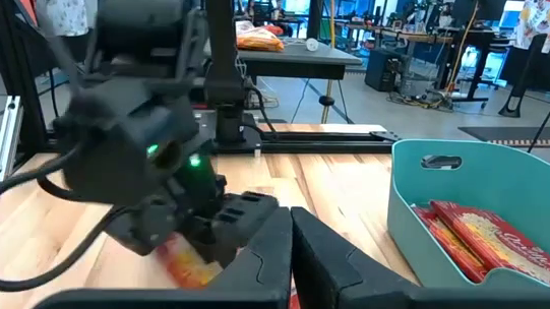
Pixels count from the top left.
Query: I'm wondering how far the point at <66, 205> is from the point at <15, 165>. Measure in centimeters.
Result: Approximately 17.2 centimeters
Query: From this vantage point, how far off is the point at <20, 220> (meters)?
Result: Approximately 0.411 meters
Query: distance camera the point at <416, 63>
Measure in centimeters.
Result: Approximately 421.0 centimeters
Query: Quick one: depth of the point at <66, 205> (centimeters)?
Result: Approximately 44.7 centimeters
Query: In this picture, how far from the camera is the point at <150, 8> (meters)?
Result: Approximately 0.238 meters
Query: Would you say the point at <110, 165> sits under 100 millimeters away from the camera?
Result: No
